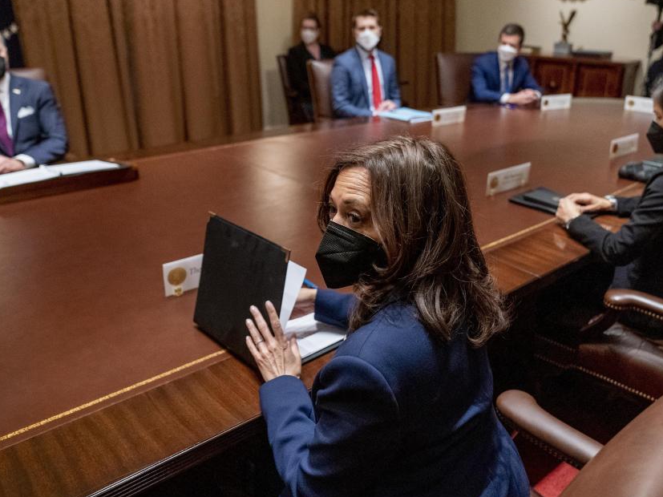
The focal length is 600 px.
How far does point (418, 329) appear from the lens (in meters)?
0.78

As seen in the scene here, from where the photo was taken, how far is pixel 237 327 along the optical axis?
1056 millimetres

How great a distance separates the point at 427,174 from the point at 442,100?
3412 mm

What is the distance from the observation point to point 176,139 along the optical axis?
15.5 ft

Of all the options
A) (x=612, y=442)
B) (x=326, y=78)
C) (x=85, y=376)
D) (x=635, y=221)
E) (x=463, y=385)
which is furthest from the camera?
(x=326, y=78)

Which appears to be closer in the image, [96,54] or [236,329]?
[236,329]

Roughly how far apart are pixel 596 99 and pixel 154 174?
2946 mm

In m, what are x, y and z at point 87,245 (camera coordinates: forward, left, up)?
(1.51, 0.62, 0.01)

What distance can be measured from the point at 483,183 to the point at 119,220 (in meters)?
1.20

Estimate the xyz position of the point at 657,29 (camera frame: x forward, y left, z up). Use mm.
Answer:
(5027, -2669, 1795)

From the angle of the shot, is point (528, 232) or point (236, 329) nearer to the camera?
point (236, 329)

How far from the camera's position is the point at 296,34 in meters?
5.13

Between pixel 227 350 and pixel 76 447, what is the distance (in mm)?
312

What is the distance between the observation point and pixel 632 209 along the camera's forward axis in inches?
72.5

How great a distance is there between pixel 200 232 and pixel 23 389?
2.34 feet

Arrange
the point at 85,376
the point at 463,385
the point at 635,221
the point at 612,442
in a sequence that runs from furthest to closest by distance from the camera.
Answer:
the point at 635,221
the point at 85,376
the point at 463,385
the point at 612,442

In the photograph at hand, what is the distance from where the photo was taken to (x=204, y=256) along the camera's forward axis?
3.82ft

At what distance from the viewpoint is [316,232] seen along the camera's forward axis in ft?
5.24

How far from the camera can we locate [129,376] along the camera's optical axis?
3.25 ft

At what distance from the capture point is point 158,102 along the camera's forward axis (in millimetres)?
4487

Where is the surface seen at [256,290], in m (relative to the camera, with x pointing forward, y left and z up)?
(1.04, 0.13, -0.07)

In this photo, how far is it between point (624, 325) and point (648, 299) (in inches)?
8.9

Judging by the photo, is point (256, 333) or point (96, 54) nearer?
point (256, 333)
